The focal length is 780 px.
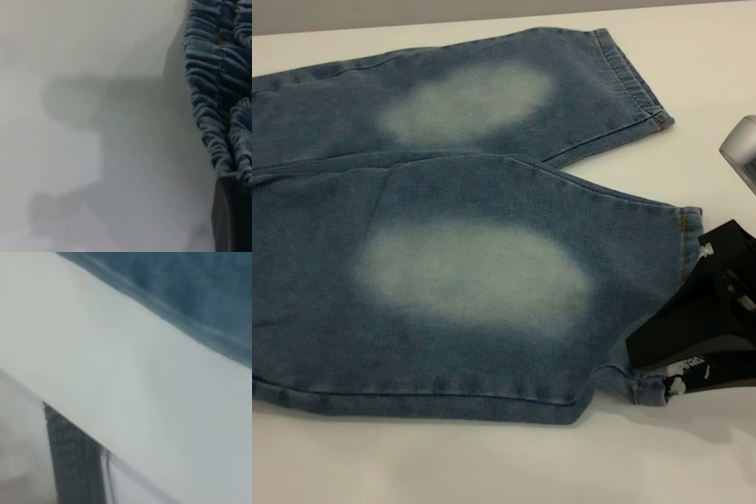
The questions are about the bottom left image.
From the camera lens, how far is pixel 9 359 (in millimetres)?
348

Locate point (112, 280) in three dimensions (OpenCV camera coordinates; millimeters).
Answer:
(-4, -29, 234)

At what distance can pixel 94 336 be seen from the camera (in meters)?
0.279

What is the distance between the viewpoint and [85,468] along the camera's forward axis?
1.038m

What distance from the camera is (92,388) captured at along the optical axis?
292 mm

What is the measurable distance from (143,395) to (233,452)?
4.5 cm

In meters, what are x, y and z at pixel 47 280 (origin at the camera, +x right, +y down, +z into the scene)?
(-0.030, -0.037, 0.297)

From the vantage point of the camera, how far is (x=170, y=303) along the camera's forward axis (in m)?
0.212

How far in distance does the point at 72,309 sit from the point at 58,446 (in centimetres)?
79.6

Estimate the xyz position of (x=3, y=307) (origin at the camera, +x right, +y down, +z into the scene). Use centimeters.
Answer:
(-5.2, -3.0, 33.7)

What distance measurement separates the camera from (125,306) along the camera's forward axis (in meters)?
0.255

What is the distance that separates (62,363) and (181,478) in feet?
0.247

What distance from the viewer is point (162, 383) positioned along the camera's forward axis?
0.251 meters

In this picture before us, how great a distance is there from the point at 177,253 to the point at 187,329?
0.021 metres

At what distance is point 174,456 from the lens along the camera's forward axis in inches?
10.17

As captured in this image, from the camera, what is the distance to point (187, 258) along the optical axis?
0.663ft
